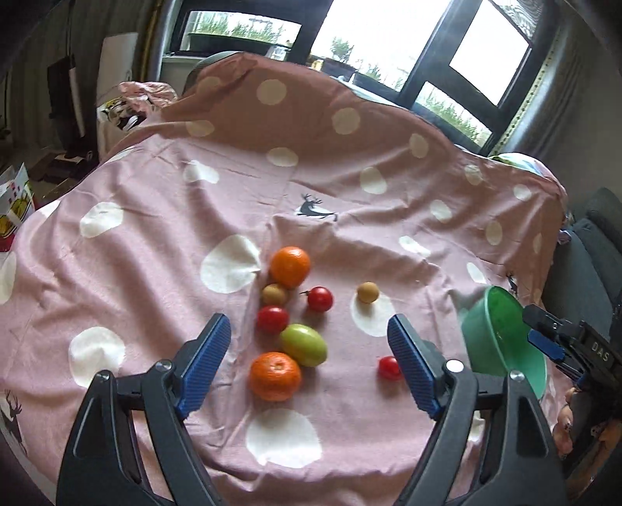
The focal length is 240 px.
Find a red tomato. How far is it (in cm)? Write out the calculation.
Location: (273, 318)
Opposite edges: (257, 317), (288, 321)
Size in pixels = sqrt((288 - 257)^2 + (321 - 317)^2) = 31 px
Physical size: about 3.0 cm
Distance from the camera = focal length * physical size / size in pixels = 240 * 3.0 / 31 = 23.2 cm
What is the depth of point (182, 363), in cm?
7.2
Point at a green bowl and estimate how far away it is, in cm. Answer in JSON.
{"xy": [495, 318], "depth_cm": 33.1}
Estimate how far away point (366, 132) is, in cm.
50.3
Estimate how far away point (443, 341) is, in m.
0.261
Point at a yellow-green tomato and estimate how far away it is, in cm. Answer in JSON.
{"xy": [301, 341], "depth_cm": 19.9}
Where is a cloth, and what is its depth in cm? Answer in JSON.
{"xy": [171, 234], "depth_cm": 24.6}
